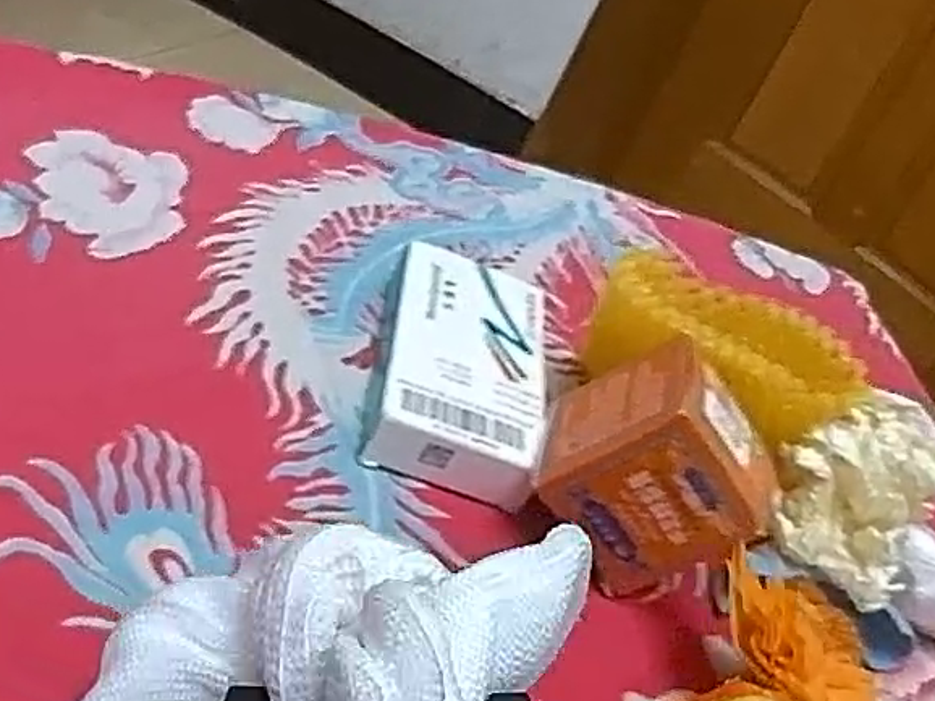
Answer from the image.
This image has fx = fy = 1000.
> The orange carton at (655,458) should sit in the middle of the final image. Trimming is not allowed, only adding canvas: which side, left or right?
right
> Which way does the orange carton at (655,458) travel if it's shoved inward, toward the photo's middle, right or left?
left
